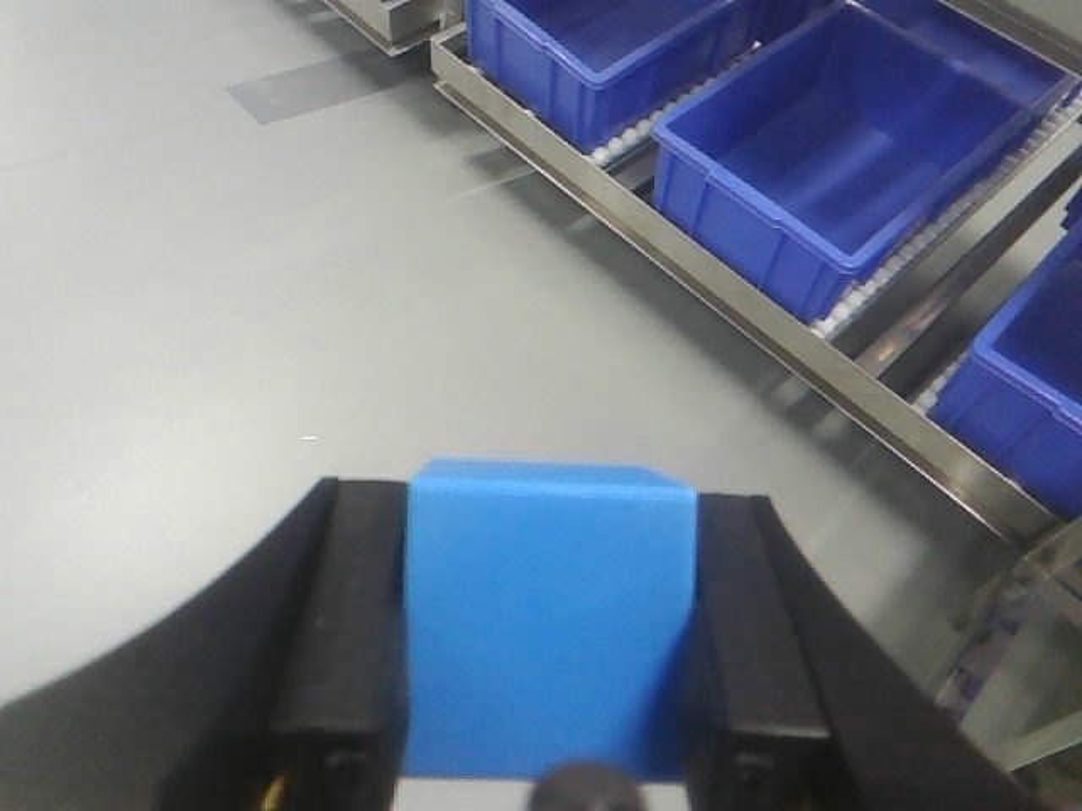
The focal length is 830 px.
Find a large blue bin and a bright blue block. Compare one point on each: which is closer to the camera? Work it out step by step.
Large blue bin: pixel (802, 168), depth ~ 142.8 cm
Bright blue block: pixel (550, 573), depth ~ 11.6 cm
Depths: 11.6 < 142.8
Closer to the camera: bright blue block
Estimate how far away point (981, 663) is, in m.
1.135
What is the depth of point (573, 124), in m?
1.399
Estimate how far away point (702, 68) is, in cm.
147.6
